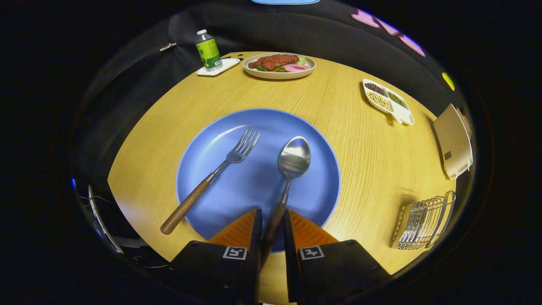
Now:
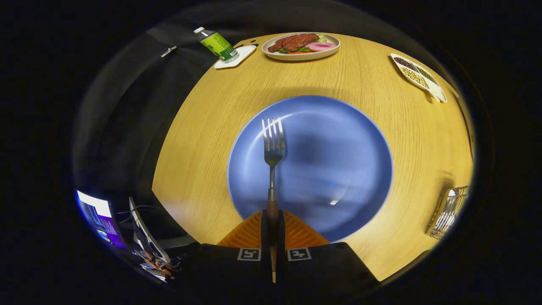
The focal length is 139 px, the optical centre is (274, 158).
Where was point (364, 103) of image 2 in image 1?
[321, 122]
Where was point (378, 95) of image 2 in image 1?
[337, 117]
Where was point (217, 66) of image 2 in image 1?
[199, 72]
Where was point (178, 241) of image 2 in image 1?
[132, 243]
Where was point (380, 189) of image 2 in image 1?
[328, 202]
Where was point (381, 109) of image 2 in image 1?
[337, 128]
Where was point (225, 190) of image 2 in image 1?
[171, 190]
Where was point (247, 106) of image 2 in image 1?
[211, 113]
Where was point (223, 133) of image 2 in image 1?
[183, 134]
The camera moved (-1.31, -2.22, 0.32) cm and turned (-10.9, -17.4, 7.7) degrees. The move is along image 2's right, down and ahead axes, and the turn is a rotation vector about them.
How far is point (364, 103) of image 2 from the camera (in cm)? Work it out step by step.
Same point in image 1: (321, 122)
Lens distortion: too large to triangulate
Estimated depth ≈ 16.1 cm
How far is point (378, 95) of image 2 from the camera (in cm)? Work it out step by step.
Same point in image 1: (337, 117)
Lens distortion: too large to triangulate
Estimated depth ≈ 15.4 cm
